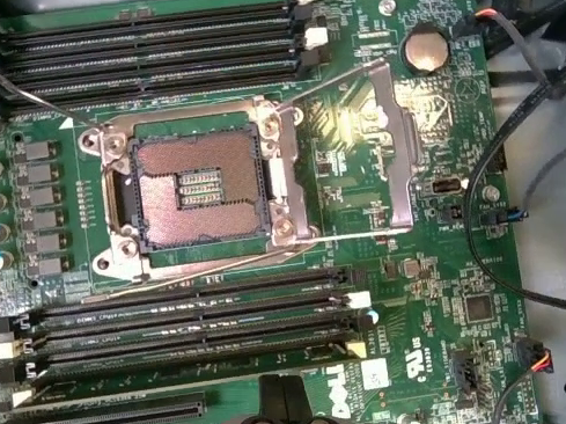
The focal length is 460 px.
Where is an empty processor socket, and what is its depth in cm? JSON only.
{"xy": [198, 185], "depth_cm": 20.8}
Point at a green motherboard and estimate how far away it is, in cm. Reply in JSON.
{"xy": [423, 272], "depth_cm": 21.0}
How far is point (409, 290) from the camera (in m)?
0.211
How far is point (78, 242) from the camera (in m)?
0.206
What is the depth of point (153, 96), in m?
0.209
